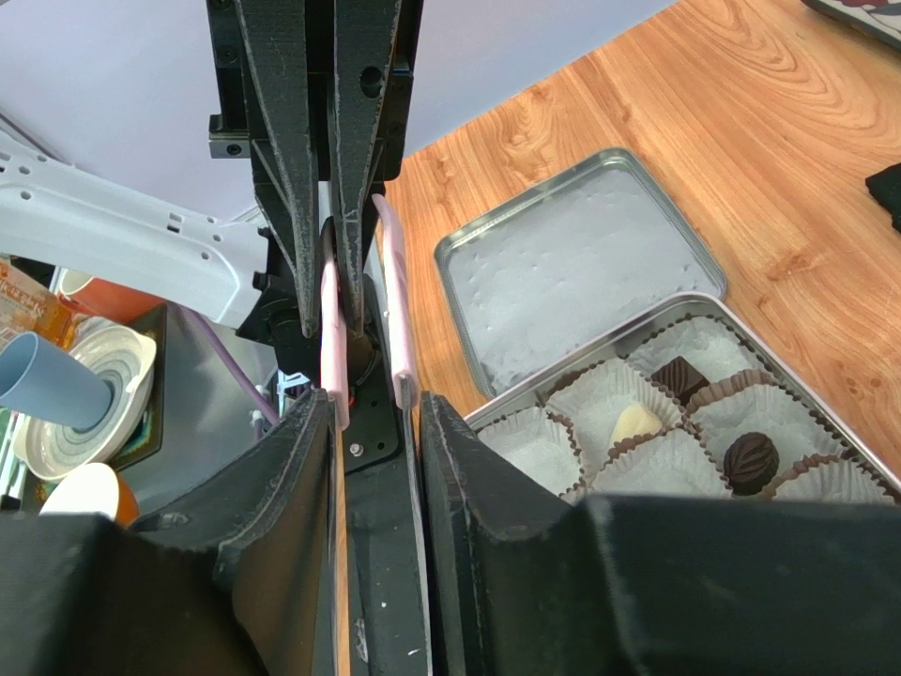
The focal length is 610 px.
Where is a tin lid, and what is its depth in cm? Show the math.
Position in the image: (587, 250)
Endpoints: (453, 315), (682, 215)
Apparent size = sqrt((682 - 453)^2 + (315 - 215)^2) = 250 px
True size ≈ 19.1 cm
Distance = focal length * true size / apparent size = 610 * 19.1 / 250 = 46.6 cm
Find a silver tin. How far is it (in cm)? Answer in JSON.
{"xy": [682, 306], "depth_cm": 37.9}
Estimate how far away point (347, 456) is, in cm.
49.2
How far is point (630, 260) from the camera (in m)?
0.454
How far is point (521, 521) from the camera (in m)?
0.072
